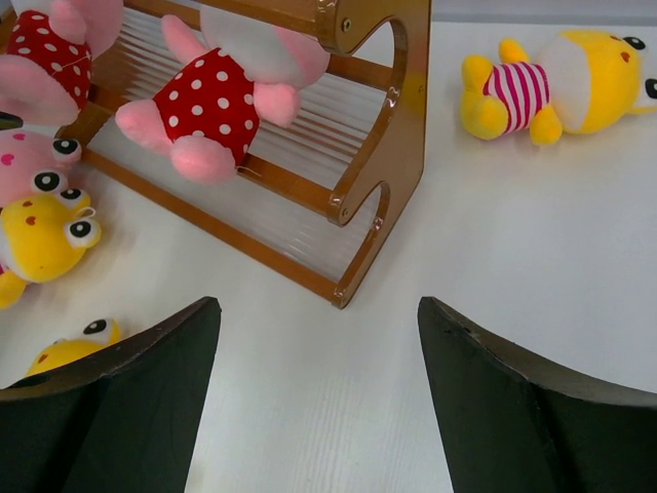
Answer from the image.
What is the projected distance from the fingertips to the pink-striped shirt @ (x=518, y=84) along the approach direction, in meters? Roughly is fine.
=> approx. 0.32 meters
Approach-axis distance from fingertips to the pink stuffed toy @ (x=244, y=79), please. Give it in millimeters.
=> approx. 209 millimeters
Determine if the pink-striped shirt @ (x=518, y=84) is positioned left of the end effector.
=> nope
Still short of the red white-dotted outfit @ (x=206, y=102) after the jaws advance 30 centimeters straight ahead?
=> nope
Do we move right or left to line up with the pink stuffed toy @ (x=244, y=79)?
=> left
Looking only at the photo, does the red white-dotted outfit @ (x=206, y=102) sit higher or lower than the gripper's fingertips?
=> higher
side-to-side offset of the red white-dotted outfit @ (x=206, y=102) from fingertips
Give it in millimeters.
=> 84 millimeters left
